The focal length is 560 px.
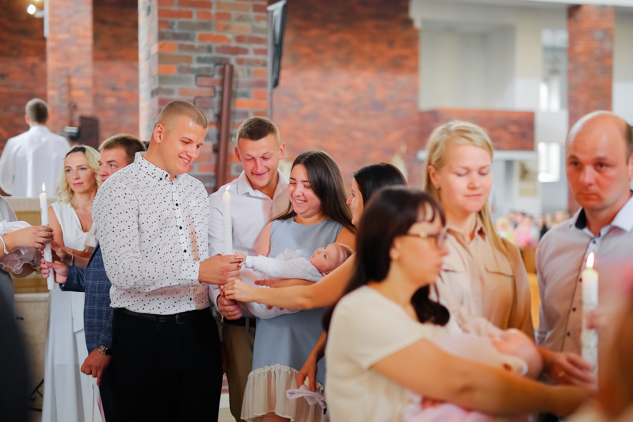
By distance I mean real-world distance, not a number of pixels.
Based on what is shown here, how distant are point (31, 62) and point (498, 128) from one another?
915cm

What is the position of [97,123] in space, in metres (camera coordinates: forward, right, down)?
(8.16, -3.16, -1.27)

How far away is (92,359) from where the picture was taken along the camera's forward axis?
7.04ft

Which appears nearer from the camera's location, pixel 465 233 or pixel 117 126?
pixel 465 233

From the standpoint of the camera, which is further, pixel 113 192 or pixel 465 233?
pixel 113 192

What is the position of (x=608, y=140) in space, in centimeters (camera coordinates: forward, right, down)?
(137, 71, -17)

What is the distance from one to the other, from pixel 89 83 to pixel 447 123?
7.65 m

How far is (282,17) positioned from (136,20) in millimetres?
7583

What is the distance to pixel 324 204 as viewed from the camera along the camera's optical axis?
84.2 inches

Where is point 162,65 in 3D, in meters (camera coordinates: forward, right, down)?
(3.42, -0.93, -0.88)

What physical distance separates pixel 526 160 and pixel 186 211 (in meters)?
11.7

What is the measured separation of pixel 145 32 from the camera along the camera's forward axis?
371 centimetres

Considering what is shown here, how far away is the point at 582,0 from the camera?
9.23m

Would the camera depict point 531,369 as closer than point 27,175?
Yes

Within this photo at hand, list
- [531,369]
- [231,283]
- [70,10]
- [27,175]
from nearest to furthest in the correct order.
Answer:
[531,369], [231,283], [27,175], [70,10]

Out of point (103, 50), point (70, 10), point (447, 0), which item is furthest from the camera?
point (447, 0)

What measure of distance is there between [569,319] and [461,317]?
0.38 meters

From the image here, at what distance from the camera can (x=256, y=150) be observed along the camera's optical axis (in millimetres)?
2293

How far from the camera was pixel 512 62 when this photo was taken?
42.4 ft

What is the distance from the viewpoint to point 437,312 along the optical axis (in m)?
1.28

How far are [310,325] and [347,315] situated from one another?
0.89m

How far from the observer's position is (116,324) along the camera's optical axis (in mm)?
2105

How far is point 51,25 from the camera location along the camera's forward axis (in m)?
7.59
